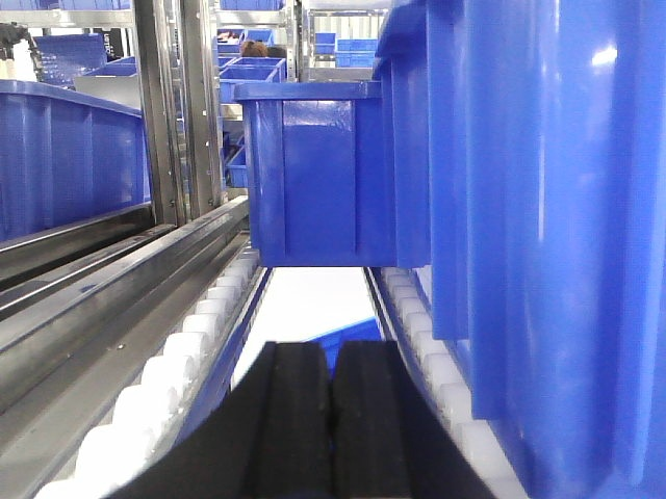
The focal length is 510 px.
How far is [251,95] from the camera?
19.37 inches

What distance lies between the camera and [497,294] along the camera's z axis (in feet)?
0.63

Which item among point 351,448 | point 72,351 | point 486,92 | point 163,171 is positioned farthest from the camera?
point 163,171

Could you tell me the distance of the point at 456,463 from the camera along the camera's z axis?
0.07 m

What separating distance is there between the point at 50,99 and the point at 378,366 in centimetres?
61.4

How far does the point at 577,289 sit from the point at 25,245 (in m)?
0.55

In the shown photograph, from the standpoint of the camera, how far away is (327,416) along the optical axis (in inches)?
3.43

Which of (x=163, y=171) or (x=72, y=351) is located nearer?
(x=72, y=351)

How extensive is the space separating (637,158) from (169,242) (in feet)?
1.56

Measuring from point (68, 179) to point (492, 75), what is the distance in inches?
24.18

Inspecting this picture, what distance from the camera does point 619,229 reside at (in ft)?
0.48

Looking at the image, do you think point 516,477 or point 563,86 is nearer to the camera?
point 563,86

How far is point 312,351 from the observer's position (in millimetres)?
108

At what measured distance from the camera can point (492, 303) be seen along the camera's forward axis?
0.642 ft

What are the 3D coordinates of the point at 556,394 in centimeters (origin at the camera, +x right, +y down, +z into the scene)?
(7.4, 5.3, 16.3)

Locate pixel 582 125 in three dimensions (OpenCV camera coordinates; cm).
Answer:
(7.2, -2.8, 14.3)

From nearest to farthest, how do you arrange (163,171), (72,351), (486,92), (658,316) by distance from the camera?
(658,316) < (486,92) < (72,351) < (163,171)

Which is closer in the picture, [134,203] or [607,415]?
[607,415]

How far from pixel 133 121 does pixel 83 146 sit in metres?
0.19

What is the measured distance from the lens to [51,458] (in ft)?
0.83

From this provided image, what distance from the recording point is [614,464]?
157 millimetres

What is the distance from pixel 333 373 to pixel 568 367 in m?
0.10

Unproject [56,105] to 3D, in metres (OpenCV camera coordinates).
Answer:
(-0.309, -0.144, 0.612)
